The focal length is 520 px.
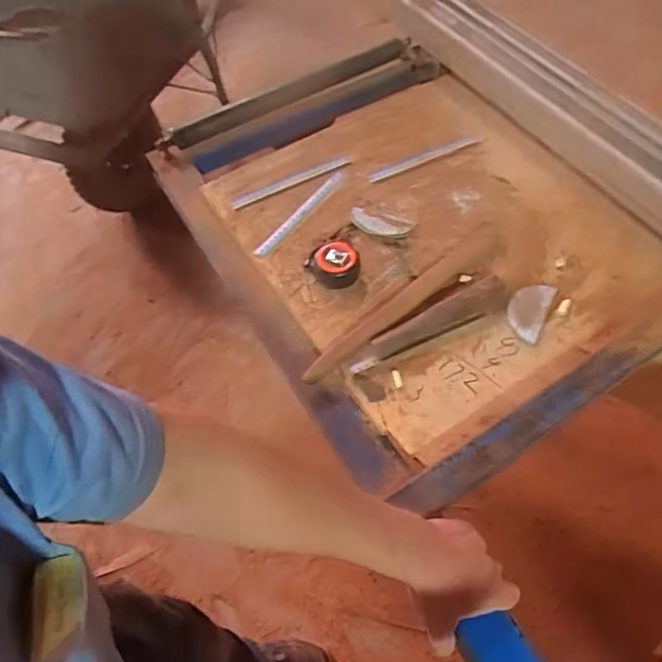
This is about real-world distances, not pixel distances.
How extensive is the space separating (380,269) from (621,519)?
3.326 feet

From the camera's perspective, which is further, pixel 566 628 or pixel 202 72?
pixel 202 72

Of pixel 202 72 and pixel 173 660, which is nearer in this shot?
pixel 173 660

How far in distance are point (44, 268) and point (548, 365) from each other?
179.4 cm

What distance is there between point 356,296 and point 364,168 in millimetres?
242

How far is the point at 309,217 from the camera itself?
2.510ft

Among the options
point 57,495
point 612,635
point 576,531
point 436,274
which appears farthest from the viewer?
point 576,531

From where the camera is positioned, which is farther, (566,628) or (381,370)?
(566,628)

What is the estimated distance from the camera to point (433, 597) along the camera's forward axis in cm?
46.9

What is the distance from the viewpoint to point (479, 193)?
769 millimetres

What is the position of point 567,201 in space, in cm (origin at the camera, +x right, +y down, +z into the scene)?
(34.1, -18.7, 74.7)

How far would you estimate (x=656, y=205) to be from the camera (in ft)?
2.28

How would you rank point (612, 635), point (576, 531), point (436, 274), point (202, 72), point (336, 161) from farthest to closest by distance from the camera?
1. point (202, 72)
2. point (576, 531)
3. point (612, 635)
4. point (336, 161)
5. point (436, 274)

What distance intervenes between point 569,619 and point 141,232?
1623 millimetres

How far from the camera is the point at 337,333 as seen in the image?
65.9cm

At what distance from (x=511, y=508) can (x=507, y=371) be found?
31.72 inches

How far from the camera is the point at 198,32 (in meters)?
1.62

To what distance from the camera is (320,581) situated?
1231 millimetres

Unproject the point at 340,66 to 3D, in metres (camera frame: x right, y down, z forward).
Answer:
(0.018, -0.462, 0.923)

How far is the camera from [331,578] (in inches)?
48.48

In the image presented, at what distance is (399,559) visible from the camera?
44.7 centimetres

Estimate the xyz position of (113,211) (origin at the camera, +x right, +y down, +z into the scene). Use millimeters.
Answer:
(-712, -391, 1749)

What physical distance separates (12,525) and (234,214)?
1.836 feet
